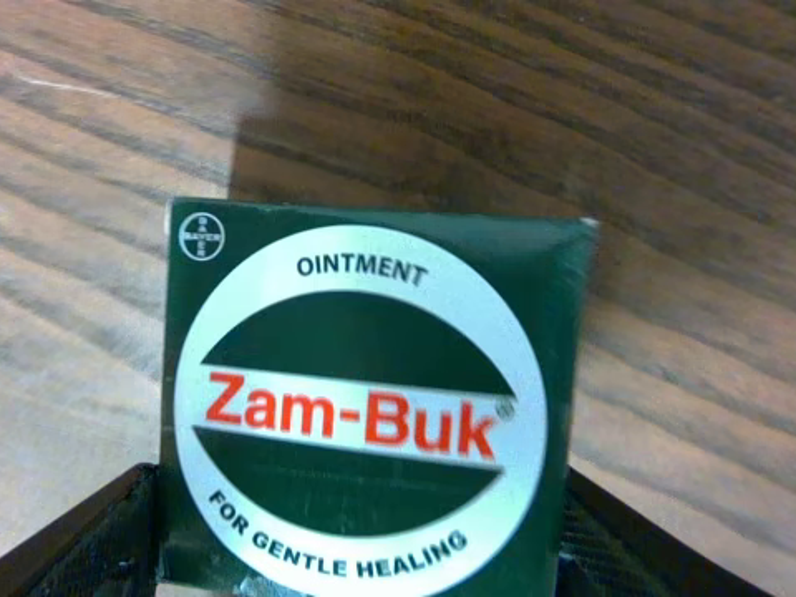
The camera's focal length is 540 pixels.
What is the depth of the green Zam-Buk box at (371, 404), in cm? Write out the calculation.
True size ~ 5.9 cm
Opposite edges: (163, 393), (569, 415)
Size in pixels = sqrt((569 - 163)**2 + (415 - 393)**2) = 407 px
Depth = focal length * true size / size in pixels = 540 * 5.9 / 407 = 7.8 cm
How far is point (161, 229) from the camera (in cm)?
11.2
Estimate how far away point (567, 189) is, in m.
0.097
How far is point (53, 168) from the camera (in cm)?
11.0
